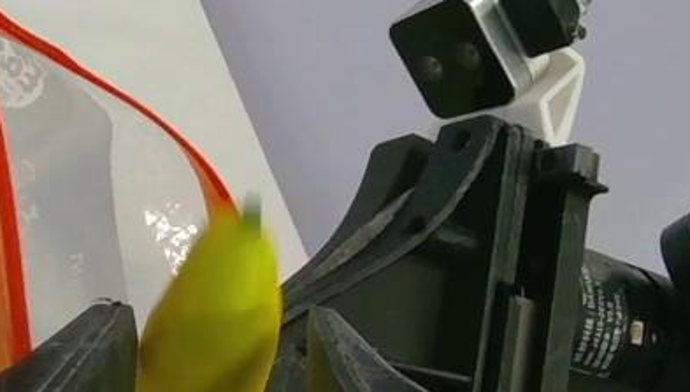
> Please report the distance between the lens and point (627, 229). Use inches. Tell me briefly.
The depth of point (627, 229) is 30.5 inches.
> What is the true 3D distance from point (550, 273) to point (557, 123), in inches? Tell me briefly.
The distance of point (550, 273) from point (557, 123) is about 2.2 inches.
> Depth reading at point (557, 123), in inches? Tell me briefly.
The photo places point (557, 123) at a depth of 9.9 inches.
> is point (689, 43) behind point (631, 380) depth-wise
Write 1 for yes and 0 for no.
1
